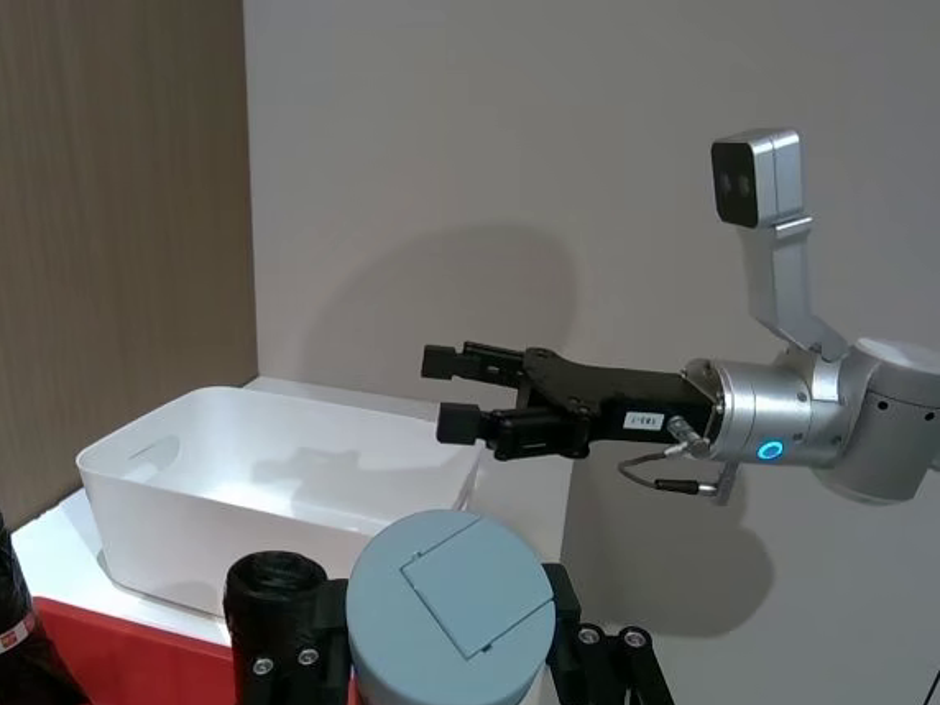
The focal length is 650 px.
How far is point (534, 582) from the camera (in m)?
0.16
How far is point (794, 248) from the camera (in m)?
0.31
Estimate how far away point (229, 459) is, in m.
0.67
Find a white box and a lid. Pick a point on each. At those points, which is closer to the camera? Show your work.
White box: at (225, 475), depth ≈ 67.1 cm
Lid: at (452, 617), depth ≈ 15.1 cm
Compare the depths: 15.1 < 67.1
Closer to the camera: lid
